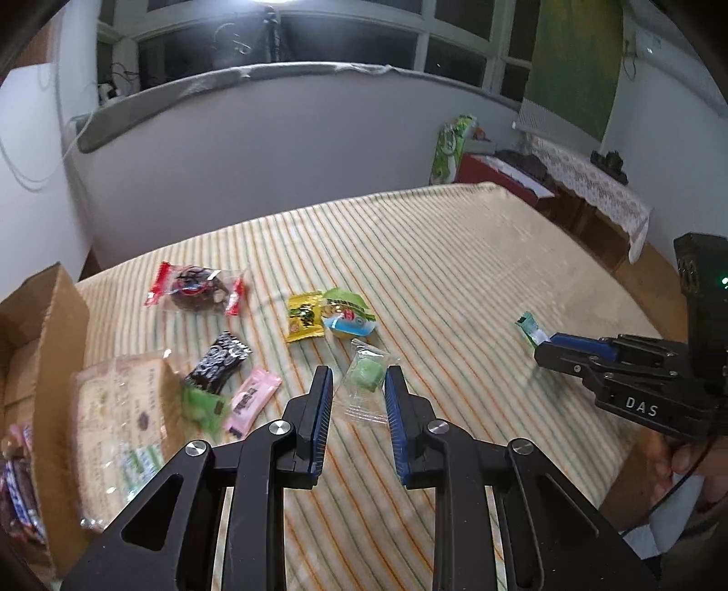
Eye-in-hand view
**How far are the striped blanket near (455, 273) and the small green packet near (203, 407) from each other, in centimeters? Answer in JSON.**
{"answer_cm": 24}

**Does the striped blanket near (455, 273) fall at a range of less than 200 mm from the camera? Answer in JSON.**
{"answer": false}

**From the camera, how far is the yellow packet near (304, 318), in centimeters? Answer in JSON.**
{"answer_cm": 20}

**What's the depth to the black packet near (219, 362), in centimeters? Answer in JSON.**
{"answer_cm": 16}

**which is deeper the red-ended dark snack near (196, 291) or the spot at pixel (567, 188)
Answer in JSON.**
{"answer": "spot at pixel (567, 188)"}

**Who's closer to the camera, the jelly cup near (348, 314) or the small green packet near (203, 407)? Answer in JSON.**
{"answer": "small green packet"}

